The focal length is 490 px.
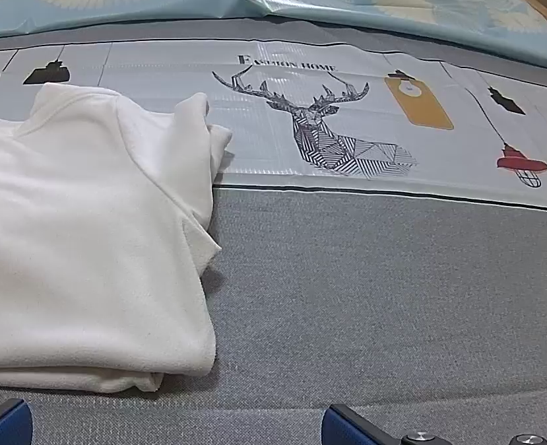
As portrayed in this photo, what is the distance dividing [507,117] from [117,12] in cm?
56.2

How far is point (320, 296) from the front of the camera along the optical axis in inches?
13.28

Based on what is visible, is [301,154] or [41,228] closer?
[41,228]

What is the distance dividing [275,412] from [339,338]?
2.75 inches

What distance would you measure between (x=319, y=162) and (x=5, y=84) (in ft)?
1.232

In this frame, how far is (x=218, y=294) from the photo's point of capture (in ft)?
1.065

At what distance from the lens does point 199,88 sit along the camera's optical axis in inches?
21.07

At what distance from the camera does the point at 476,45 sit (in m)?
0.790

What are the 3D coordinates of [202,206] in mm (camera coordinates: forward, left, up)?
(333, 47, 11)

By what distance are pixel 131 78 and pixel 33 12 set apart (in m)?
0.270

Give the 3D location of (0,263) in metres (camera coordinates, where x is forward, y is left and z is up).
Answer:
(0.268, 0.165, -0.022)

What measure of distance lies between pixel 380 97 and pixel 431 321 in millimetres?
323

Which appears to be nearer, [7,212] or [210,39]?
[7,212]

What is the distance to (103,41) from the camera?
0.612 meters

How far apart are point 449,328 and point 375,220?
0.111 m

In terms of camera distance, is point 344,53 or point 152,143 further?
point 344,53

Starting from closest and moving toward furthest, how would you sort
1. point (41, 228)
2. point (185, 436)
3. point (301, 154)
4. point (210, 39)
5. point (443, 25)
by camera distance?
point (185, 436) < point (41, 228) < point (301, 154) < point (210, 39) < point (443, 25)

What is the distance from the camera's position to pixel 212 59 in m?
0.593

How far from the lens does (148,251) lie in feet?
0.956

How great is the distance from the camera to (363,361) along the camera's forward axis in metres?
0.303

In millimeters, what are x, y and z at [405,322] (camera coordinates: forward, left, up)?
(331, -93, -66)

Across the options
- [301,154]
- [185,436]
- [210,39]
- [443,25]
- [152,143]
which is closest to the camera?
[185,436]

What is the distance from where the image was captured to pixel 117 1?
2.222 ft
